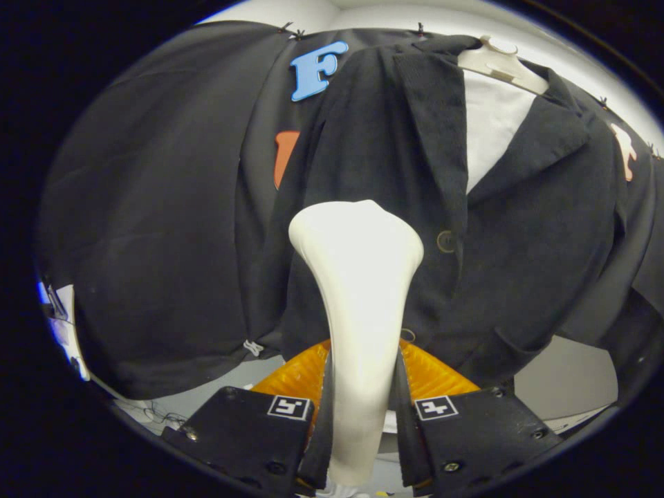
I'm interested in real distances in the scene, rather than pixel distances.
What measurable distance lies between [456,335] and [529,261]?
0.111 meters

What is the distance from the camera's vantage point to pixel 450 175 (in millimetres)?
155

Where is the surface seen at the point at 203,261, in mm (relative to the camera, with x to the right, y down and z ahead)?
(-566, 57, 852)

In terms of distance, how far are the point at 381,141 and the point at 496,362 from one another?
301 mm

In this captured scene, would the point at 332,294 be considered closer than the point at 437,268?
Yes

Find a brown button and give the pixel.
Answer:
[446,241]

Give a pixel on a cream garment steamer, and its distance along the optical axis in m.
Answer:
[362, 304], 0.118 m

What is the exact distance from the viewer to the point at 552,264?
0.131 meters

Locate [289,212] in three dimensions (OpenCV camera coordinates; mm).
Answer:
(-56, -53, 282)

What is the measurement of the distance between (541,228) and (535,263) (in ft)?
0.128

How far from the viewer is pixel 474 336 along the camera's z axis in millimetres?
173

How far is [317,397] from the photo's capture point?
7.7 centimetres

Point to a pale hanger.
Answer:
(504, 66)

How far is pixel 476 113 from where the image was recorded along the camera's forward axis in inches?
5.28

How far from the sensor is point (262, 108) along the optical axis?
0.680 metres

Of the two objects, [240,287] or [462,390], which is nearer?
[462,390]

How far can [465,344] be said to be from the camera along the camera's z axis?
179 mm

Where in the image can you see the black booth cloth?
(155, 207)

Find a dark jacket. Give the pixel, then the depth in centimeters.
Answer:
(514, 249), 14.7 centimeters

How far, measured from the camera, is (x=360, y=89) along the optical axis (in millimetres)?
183

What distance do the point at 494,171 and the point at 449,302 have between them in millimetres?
144

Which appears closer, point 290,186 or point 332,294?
point 332,294
